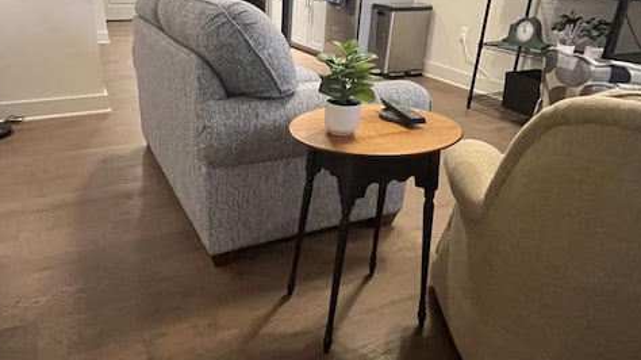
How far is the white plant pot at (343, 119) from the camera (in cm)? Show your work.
Edges: (324, 118), (360, 118)
Actual size ≈ 9.8 cm
Size in the image = 360 - 324 = 36 px
Focal length ≈ 460 px
Depth = focal length · actual size / size in the image = 460 · 9.8 / 36 = 125.2 cm
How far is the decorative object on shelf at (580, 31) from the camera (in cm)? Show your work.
Edges: (551, 25), (606, 39)
Actual size ≈ 36.1 cm
Size in the image = √((606 - 551)² + (39 - 25)²) = 57 px
Depth = focal length · actual size / size in the image = 460 · 36.1 / 57 = 291.3 cm
